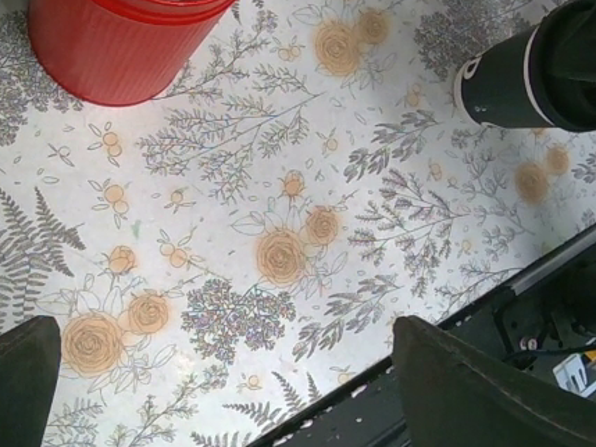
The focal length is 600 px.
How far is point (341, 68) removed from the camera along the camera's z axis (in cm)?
48.2

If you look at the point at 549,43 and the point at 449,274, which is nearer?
the point at 549,43

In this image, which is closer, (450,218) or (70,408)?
(70,408)

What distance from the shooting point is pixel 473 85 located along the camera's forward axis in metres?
0.505

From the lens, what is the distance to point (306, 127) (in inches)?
18.21

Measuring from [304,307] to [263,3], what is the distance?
23.1cm

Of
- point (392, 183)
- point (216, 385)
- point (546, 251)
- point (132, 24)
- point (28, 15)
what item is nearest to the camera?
point (132, 24)

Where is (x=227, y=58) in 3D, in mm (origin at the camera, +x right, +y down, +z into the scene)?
(-53, -120, 438)

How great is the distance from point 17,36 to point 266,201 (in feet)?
0.657

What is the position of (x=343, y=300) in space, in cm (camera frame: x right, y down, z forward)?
(3.4, 5.9, 46.1)

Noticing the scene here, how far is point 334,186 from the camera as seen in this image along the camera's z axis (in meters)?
0.468

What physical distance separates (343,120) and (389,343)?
17.9 cm

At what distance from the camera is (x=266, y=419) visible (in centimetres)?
42.2

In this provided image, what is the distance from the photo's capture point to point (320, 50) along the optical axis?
0.475 m

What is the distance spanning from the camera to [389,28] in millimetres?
508

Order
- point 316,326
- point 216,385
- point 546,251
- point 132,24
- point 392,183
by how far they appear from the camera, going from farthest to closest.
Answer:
point 546,251 → point 392,183 → point 316,326 → point 216,385 → point 132,24

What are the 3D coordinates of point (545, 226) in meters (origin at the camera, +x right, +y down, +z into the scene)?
(0.222, 0.004, 0.566)

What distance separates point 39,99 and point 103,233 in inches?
3.77

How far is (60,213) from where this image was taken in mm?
371

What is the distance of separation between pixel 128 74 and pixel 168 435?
0.766 ft

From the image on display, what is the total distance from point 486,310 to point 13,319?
37.7 cm

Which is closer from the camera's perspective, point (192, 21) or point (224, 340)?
point (192, 21)

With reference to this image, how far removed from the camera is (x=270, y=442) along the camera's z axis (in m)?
0.422
